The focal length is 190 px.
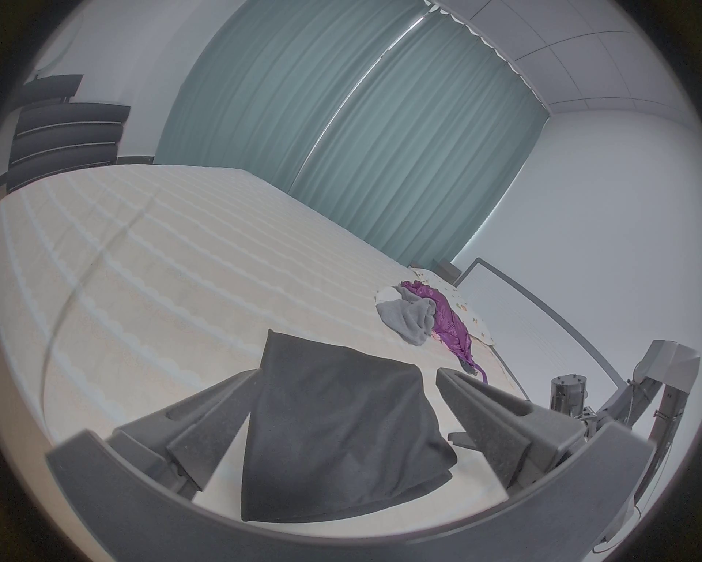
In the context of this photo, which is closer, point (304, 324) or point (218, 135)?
point (304, 324)

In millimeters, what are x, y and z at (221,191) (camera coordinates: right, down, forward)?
(-499, -349, 607)

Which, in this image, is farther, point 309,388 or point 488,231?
point 488,231

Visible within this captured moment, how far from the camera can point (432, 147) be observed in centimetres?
134.1

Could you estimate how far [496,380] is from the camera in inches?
26.66

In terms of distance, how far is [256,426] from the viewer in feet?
0.511

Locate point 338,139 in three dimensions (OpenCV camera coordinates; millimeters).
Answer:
(-97, -1155, 1324)

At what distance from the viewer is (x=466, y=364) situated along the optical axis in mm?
599

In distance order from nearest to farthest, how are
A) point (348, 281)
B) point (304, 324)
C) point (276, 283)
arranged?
point (304, 324)
point (276, 283)
point (348, 281)

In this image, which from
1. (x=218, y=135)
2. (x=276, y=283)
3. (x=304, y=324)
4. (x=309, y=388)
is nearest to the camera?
(x=309, y=388)

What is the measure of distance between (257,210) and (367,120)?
1287 millimetres

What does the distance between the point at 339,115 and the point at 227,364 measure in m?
1.769

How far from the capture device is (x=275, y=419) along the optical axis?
0.173m

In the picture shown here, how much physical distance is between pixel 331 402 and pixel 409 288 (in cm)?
55.0

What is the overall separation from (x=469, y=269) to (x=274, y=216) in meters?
1.627

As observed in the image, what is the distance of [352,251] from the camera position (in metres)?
0.952

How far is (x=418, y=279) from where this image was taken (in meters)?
1.378

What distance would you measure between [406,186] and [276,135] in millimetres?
1198

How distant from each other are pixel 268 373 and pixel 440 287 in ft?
4.043

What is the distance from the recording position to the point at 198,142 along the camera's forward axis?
4.019 ft

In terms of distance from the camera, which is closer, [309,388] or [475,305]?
[309,388]

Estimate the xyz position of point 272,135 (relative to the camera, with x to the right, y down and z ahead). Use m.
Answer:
(-0.652, -1.224, 1.281)

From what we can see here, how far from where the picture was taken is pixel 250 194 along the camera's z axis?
30.54 inches
